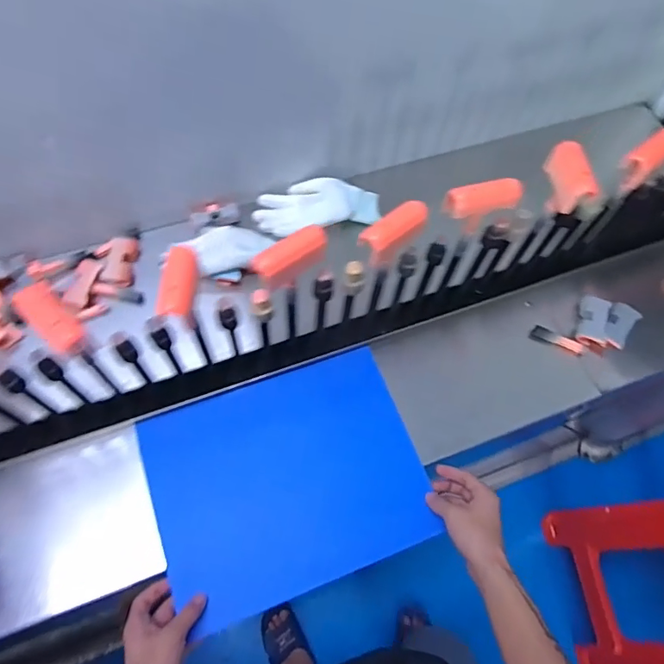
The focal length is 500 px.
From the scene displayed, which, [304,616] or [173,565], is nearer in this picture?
[173,565]

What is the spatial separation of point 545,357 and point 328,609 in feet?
2.797

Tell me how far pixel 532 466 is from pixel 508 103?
1041mm

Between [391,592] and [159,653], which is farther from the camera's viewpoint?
[391,592]

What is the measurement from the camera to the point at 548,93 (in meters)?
0.890

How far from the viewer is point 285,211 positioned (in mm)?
813

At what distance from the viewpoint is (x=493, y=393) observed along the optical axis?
96.8cm

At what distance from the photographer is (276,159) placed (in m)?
0.843

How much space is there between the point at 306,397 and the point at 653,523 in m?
0.882

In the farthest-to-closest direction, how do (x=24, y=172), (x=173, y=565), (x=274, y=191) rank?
(x=274, y=191) > (x=24, y=172) > (x=173, y=565)

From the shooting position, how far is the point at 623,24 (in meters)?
0.820

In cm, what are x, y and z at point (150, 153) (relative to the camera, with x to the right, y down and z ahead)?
(-28.3, -27.9, 77.8)

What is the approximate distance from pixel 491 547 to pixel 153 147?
0.729 metres

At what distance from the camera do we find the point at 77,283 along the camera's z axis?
72.5 cm

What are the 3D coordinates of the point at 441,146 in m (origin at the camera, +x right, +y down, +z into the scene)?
(0.200, -0.341, 0.916)

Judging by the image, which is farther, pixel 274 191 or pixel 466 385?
pixel 466 385

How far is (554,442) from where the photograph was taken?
1469mm

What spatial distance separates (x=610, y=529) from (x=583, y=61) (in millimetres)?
1030

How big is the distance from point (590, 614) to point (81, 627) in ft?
4.085

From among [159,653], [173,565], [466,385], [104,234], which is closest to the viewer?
[159,653]

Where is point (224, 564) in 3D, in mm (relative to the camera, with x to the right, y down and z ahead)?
(-135, 291, 625)

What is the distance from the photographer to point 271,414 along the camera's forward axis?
0.683 metres

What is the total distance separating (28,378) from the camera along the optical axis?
0.523m
